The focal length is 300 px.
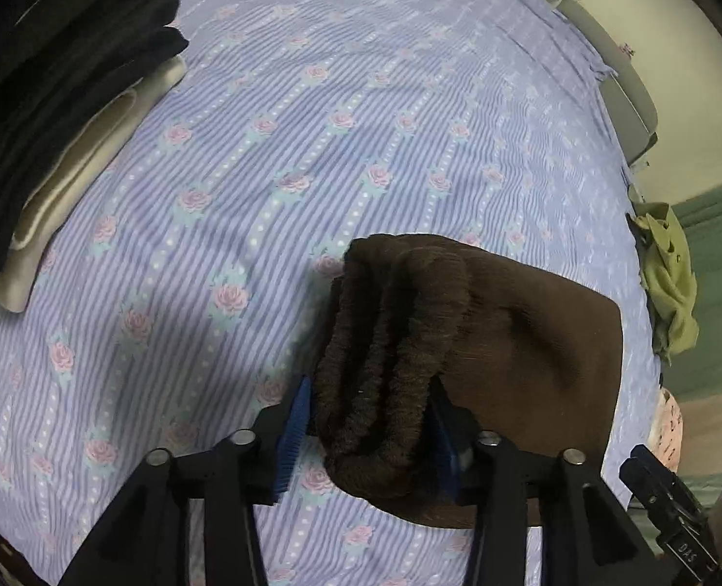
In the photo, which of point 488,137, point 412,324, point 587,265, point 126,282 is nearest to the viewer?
point 412,324

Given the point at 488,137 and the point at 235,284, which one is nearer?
the point at 235,284

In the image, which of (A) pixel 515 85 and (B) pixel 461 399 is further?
(A) pixel 515 85

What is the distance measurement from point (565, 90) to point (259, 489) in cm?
118.6

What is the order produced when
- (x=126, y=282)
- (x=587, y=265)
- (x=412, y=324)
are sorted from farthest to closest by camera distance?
(x=587, y=265), (x=126, y=282), (x=412, y=324)

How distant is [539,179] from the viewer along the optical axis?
1.057ft

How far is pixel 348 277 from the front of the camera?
13.5cm

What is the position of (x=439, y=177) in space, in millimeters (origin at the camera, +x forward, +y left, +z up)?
(241, -68, 100)

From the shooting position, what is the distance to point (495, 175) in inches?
10.86

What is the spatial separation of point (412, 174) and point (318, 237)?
3.96 inches

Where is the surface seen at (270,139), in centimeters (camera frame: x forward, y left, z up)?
(18.7, 6.4, 11.0)

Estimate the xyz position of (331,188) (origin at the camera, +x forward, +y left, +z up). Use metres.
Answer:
(0.198, 0.020, 0.072)

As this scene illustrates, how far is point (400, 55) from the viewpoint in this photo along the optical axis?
0.27 meters

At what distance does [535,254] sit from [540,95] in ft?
1.50

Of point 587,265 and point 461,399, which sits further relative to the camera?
point 587,265

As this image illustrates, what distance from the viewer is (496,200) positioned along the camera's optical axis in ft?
0.87

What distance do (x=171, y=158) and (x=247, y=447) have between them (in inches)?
7.40

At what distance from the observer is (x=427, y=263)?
101 millimetres

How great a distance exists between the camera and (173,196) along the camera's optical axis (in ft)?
0.51

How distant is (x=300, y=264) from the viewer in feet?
0.59

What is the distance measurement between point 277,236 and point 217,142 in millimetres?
85

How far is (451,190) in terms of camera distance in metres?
0.24

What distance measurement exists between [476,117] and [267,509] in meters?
0.42
